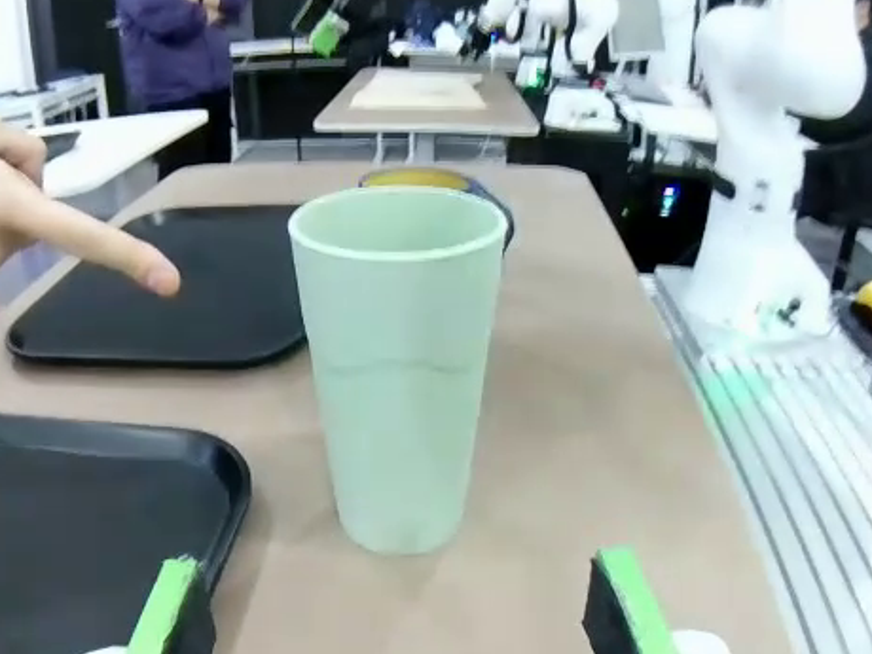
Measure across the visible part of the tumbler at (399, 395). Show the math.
True span ≈ 17.4 cm
Endpoints: (399, 186), (399, 554)
Apparent span = 554 - 186 = 368 px
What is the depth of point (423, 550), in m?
0.331
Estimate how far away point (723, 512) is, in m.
0.350
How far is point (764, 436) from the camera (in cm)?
64.1
